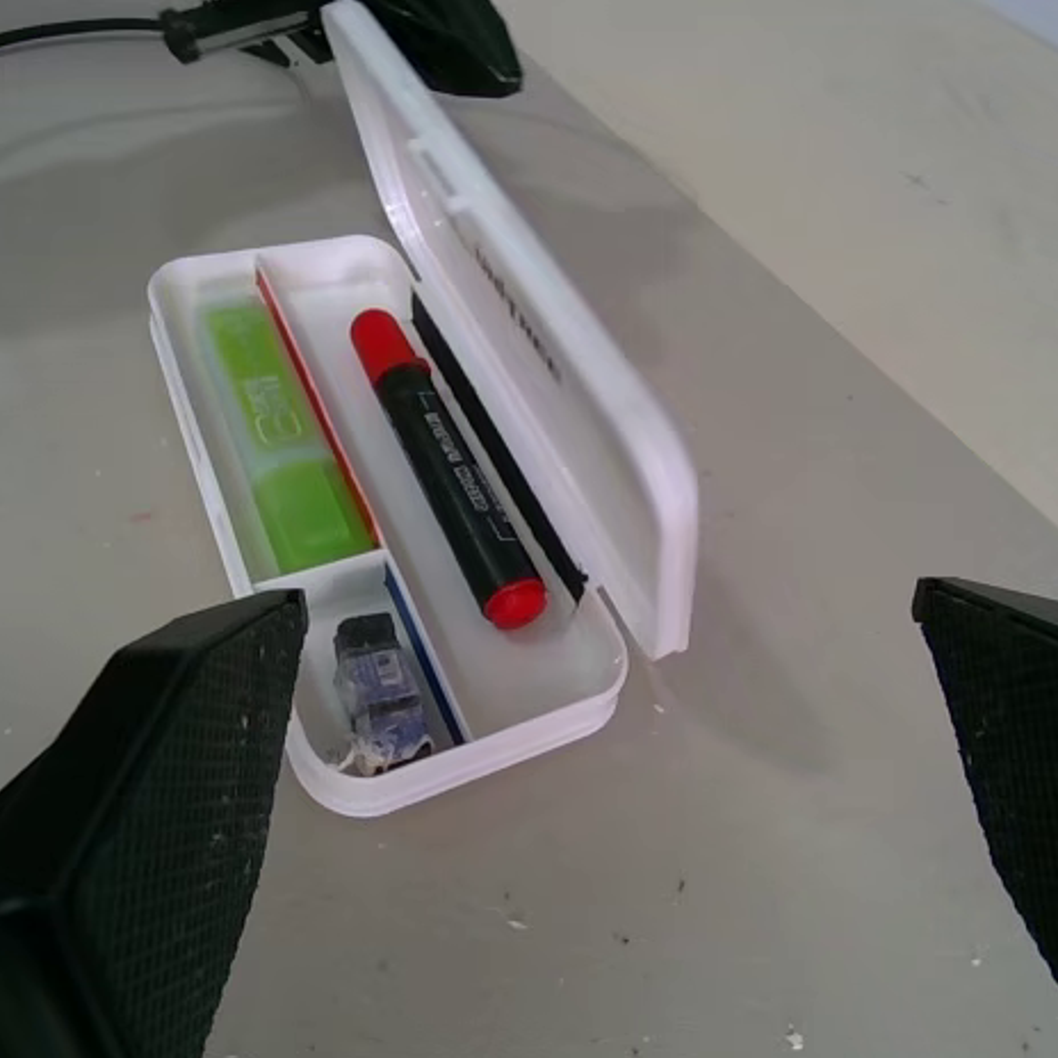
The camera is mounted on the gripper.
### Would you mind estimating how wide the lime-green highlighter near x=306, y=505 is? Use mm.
24

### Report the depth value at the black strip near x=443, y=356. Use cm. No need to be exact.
29

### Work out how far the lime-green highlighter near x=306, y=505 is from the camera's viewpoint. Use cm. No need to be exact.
24

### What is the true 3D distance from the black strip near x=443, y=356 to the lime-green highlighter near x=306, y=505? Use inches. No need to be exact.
3

